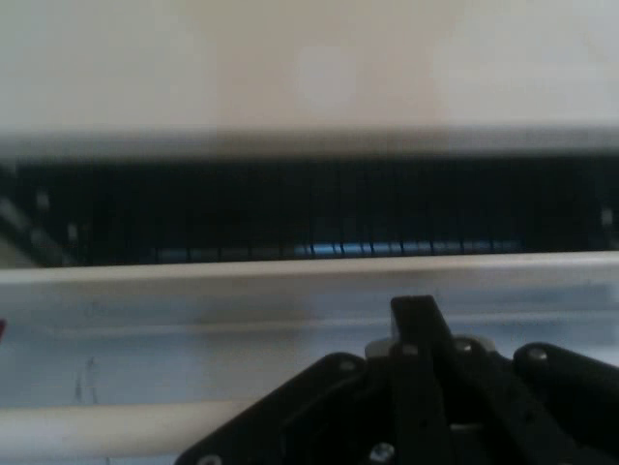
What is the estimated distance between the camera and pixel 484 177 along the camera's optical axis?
21.6 cm

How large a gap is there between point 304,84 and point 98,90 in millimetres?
66

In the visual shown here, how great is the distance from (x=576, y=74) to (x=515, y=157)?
0.03 m

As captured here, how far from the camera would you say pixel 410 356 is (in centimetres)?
12.7

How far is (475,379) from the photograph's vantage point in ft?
0.38

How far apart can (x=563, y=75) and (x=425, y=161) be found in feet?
0.18

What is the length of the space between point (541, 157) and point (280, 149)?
9.1 centimetres

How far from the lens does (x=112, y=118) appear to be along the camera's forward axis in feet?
0.61

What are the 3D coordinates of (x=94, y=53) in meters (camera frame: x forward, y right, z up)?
(0.194, -0.071, 0.059)

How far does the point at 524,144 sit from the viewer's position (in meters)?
0.20

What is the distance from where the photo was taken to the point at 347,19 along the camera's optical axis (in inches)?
8.07

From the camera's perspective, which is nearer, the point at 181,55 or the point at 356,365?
the point at 356,365

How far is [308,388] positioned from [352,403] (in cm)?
1.1

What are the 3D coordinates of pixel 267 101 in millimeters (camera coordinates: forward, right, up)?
(192, -14, 43)

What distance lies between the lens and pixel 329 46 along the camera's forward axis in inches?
7.90

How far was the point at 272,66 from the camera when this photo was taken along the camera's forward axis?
197mm

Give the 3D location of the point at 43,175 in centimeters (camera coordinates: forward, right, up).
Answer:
(19.9, -9.0, 1.9)

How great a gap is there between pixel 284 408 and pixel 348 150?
0.10 m

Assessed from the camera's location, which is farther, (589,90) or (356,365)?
(589,90)

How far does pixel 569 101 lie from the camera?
19.8 cm

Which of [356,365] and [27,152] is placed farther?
[27,152]
